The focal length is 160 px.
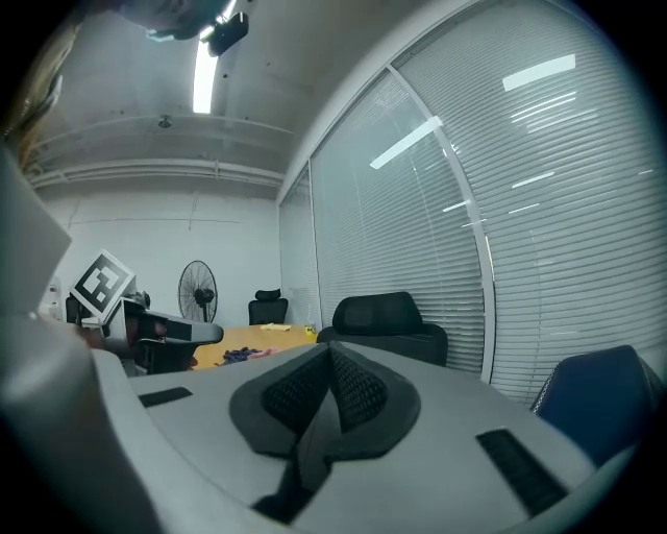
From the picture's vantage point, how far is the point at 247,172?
1827mm

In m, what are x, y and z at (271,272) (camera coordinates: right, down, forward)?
(-0.878, 0.124, 2.143)

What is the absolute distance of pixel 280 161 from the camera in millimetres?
2246

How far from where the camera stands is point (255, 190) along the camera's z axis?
2.28 meters

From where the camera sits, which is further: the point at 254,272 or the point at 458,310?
the point at 254,272

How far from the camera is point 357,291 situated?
89.3 centimetres

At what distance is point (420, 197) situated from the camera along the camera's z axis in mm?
579

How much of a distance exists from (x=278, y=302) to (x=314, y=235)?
3.216 feet

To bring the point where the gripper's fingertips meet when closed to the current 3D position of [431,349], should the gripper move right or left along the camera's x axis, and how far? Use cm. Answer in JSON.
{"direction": "right", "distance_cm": 34.8}

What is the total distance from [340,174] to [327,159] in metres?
0.29

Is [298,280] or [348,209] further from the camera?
[298,280]

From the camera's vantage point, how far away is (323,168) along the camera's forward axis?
3.954 feet

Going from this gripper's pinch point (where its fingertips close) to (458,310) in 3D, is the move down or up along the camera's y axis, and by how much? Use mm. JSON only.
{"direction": "down", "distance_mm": 112}

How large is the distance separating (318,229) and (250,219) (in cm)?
150.3

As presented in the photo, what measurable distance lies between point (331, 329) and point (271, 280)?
169.5 cm

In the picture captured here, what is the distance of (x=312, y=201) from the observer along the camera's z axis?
133.0cm

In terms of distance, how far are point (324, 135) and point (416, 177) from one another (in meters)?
1.02

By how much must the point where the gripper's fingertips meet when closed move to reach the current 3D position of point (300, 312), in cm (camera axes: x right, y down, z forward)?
(-32.9, 44.4, 145.2)

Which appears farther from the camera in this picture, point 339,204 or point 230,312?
point 230,312

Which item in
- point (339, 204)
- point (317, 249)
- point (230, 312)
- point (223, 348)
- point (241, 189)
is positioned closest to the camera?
point (223, 348)

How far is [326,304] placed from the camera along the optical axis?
1163 mm

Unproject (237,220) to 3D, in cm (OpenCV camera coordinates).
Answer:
(-142.5, -64.3, 207.7)

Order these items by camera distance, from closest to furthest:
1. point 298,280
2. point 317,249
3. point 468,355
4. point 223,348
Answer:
point 468,355 < point 223,348 < point 317,249 < point 298,280

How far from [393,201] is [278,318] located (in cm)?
164.3

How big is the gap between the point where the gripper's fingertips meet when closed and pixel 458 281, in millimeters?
577

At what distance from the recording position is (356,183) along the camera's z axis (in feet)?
2.92

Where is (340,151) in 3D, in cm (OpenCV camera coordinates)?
(5.1, -82.9, 101.8)
